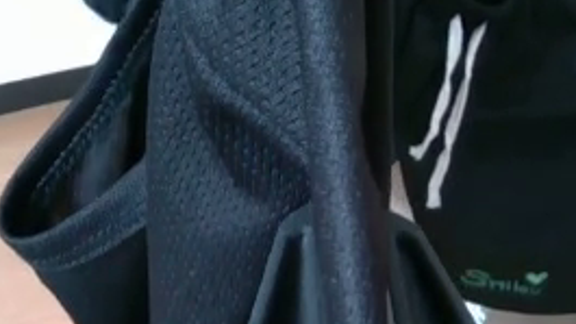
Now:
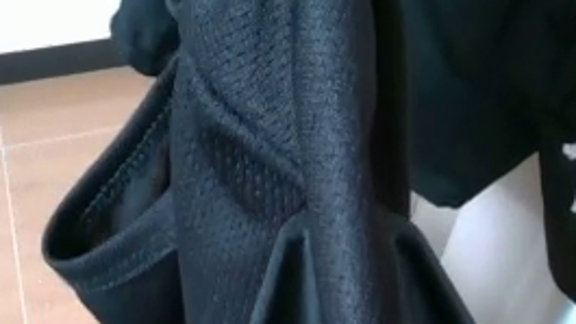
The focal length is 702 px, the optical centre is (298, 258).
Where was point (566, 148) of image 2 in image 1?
[412, 150]
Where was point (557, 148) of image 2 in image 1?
[405, 151]
